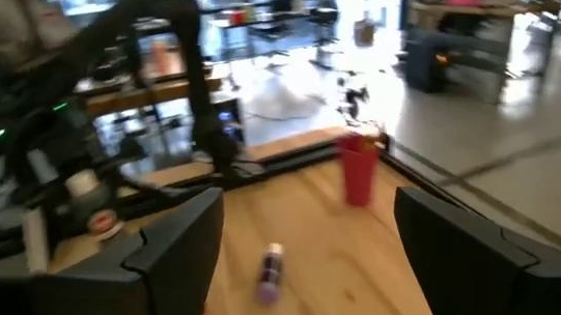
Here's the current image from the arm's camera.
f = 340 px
**The surface at (549, 253) vs the surface at (60, 244), which is nearer the lens?**
Between the surface at (549, 253) and the surface at (60, 244), the one that comes first in depth is the surface at (549, 253).

**The surface at (301, 152) vs the surface at (116, 9), which is nearer the lens?**
Between the surface at (301, 152) and the surface at (116, 9), the one that comes first in depth is the surface at (116, 9).

**The surface at (398, 147) vs the surface at (199, 34), which is nearer the lens?**
Between the surface at (398, 147) and the surface at (199, 34), the one that comes first in depth is the surface at (199, 34).

**What is the distance between the camera and the surface at (486, 57)?**
From the viewpoint of this photo, the surface at (486, 57) is 3289 millimeters away.

